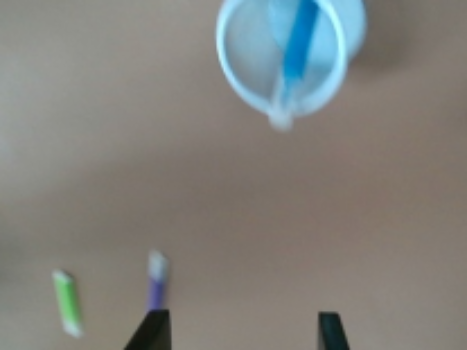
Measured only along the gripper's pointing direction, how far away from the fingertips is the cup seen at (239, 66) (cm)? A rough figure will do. 18
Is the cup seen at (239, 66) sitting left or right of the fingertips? left
